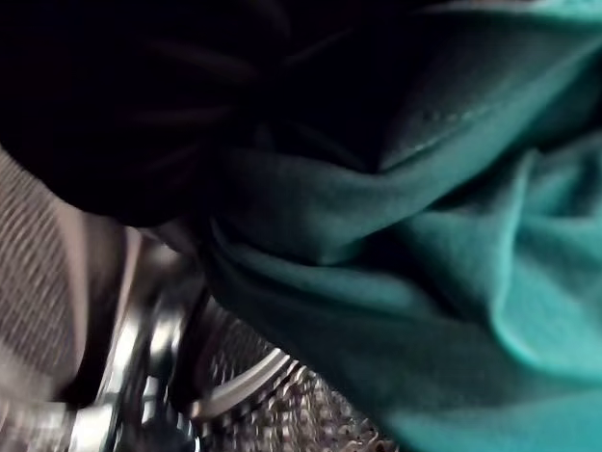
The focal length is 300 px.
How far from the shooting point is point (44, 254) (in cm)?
13.5

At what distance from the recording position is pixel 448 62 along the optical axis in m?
0.074

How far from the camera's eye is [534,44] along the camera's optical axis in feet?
0.235

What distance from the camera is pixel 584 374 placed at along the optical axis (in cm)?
6.8

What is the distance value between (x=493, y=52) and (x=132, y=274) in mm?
167

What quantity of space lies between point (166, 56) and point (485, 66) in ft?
0.234

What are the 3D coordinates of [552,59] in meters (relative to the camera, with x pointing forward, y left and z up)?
(0.072, -0.056, 0.037)

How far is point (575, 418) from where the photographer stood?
0.068 metres

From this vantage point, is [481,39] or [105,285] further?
[105,285]

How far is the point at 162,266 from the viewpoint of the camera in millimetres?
159

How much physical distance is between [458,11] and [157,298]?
16.6 centimetres

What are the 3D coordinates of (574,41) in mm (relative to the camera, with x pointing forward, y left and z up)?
(70, -60, 40)

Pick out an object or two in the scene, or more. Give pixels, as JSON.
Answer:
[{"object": "teal cloth", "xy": [473, 283]}, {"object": "perforated metal drum", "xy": [280, 398]}]

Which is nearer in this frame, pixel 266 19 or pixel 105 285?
pixel 266 19

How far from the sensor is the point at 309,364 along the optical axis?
3.08 inches

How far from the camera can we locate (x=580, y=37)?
0.070m
